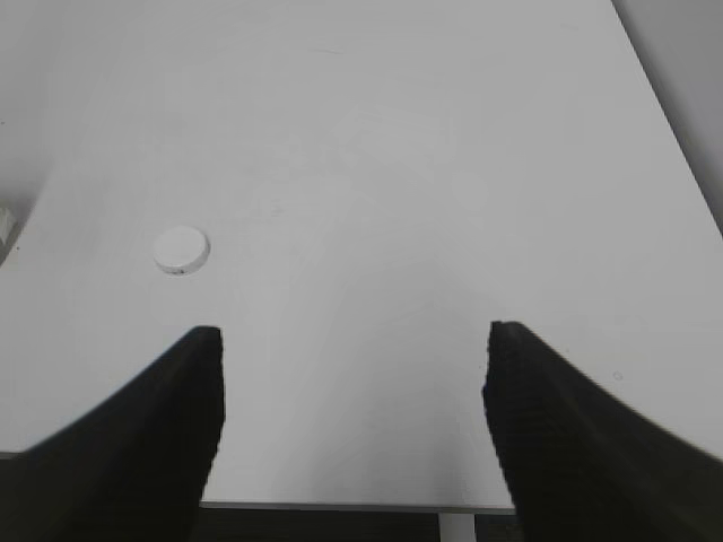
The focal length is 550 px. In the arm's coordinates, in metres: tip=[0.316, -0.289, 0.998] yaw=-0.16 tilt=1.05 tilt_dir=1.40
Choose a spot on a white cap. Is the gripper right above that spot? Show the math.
White cap: pixel (182, 248)
Going straight down, the gripper lands at: (340, 538)
Offset right in the picture: about -0.118 m
Offset up in the picture: about 0.191 m
Picture right, in the arm's axes = (cos(yaw), sin(yaw)) = (cos(-0.16), sin(-0.16)) = (0.987, -0.159)
Picture up, in the arm's axes = (-sin(yaw), cos(yaw)) = (0.159, 0.987)
Move = offset right * picture right + offset up * picture up = -0.118 * (0.987, -0.159) + 0.191 * (0.159, 0.987) = (-0.086, 0.207) m
Target = tip + move = (0.316, -0.289) + (-0.086, 0.207) = (0.230, -0.082) m
Distance to move = sqrt((-0.086)^2 + 0.207^2) = 0.224 m
Lined up (within 0.02 m)? 0.224 >= 0.02, so no
